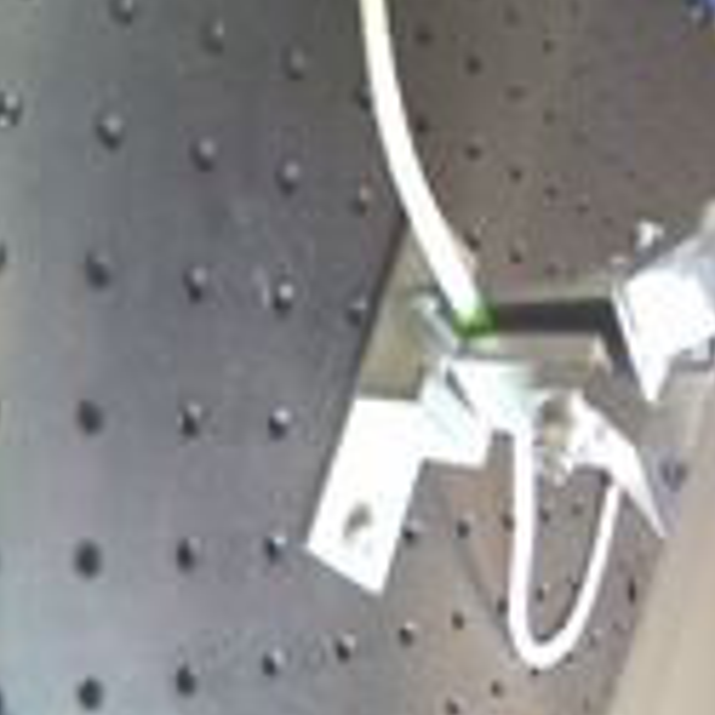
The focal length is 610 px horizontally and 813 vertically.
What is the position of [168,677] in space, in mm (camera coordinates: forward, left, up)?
(136, 46, -58)

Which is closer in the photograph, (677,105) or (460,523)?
(460,523)

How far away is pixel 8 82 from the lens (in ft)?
0.380

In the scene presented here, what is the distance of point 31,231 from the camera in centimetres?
12.0

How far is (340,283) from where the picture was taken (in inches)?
6.71

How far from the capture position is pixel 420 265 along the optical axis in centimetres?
18.5

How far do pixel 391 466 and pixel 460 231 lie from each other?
0.066 m

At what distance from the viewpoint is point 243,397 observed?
151 mm

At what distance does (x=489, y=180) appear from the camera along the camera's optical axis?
212mm

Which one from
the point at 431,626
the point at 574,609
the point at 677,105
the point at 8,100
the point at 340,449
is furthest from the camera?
the point at 677,105

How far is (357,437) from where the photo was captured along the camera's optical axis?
0.559 feet

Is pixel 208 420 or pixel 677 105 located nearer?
pixel 208 420

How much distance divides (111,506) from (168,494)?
0.014 metres

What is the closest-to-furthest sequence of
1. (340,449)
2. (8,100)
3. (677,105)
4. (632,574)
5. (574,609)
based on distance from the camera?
(8,100)
(340,449)
(574,609)
(632,574)
(677,105)

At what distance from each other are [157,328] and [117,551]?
0.131 ft

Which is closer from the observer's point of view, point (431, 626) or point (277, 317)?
point (277, 317)

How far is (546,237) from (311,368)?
11.8 centimetres

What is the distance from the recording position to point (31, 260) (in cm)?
11.9

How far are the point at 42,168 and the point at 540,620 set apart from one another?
208 mm

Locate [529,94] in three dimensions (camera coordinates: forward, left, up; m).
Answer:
(0.230, -0.069, 0.079)

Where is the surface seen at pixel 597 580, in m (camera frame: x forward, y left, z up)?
(0.252, -0.108, -0.075)

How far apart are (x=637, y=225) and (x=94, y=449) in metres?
0.263

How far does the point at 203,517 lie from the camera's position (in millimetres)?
143
